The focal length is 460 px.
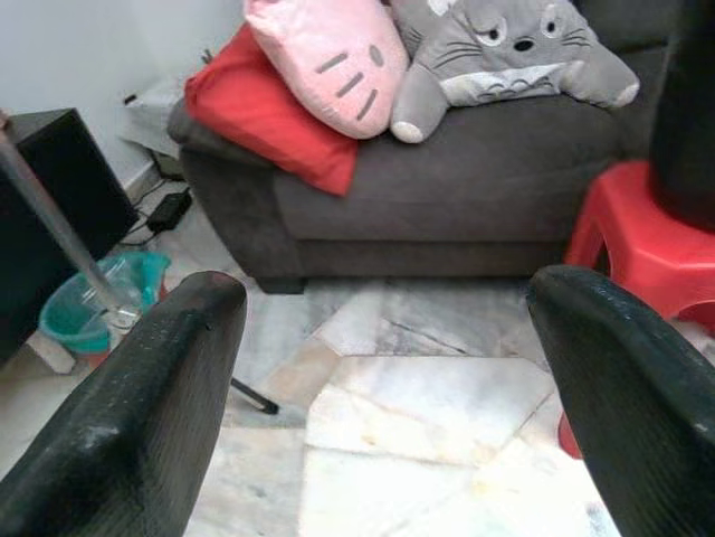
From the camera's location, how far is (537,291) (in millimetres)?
99

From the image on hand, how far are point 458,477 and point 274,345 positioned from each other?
0.523m

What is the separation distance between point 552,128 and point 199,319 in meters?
0.903

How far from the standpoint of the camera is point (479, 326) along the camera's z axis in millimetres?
1041

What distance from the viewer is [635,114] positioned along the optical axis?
0.853 m

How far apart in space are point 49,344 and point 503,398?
1.040 metres

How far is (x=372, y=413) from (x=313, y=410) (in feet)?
0.414

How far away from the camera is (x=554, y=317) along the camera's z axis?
90mm

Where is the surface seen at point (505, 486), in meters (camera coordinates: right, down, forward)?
(0.243, 0.372, 0.779)

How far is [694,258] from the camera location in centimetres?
54.7

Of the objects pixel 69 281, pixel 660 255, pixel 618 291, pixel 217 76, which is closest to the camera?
pixel 618 291

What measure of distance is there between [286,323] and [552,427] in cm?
64.4

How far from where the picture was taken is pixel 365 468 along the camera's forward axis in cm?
84.4

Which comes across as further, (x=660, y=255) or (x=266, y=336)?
(x=266, y=336)

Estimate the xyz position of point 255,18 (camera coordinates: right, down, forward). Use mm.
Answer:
(-177, -409, 754)

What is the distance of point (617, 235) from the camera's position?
2.067ft

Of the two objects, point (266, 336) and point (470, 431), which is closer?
point (470, 431)

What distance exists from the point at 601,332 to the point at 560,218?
34.61 inches

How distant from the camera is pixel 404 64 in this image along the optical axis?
2.908 feet

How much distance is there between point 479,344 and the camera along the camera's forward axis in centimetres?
100.6

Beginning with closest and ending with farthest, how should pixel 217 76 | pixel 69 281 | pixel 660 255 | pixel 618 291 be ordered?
1. pixel 618 291
2. pixel 660 255
3. pixel 217 76
4. pixel 69 281

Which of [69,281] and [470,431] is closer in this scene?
[470,431]

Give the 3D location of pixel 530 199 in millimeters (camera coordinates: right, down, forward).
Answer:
(313, -125, 857)
